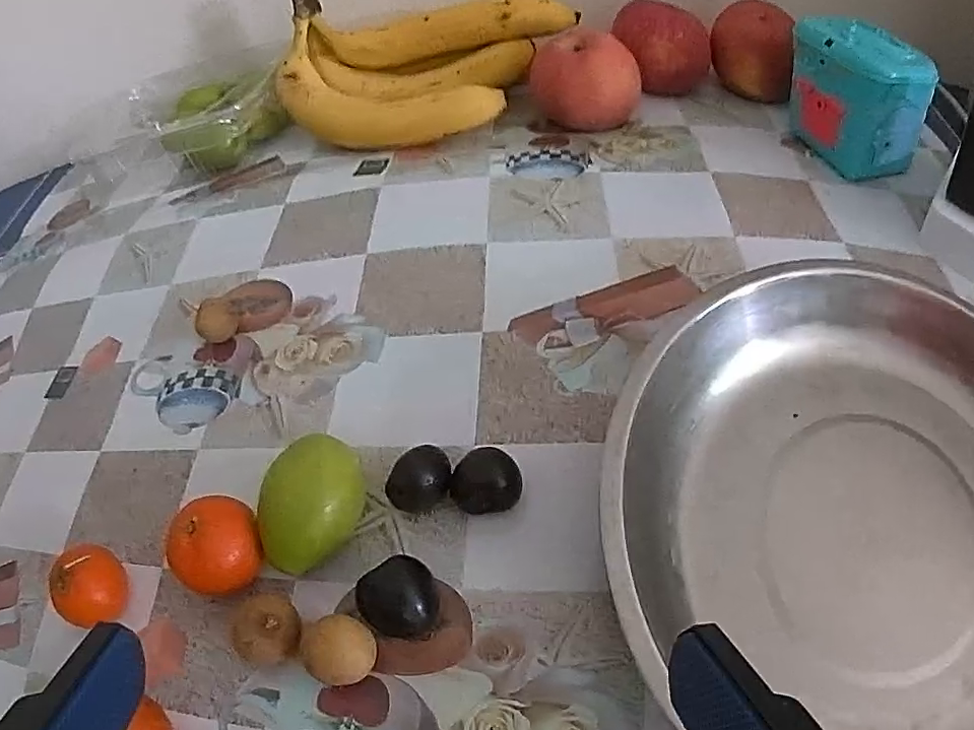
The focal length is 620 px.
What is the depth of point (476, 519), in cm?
23.5
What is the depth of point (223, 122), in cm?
39.1
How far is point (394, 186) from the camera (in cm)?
35.7
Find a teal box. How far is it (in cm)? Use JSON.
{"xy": [864, 88], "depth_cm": 23.0}
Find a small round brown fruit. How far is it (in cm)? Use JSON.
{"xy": [215, 318], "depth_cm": 31.0}
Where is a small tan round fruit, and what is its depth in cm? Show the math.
Location: (340, 648)
Edges: (301, 650), (376, 650)
Apparent span = 376 - 301 = 75 px
Actual span ≈ 2.6 cm
Depth = focal length × actual span / apparent span = 620 × 2.6 / 75 = 21.5 cm
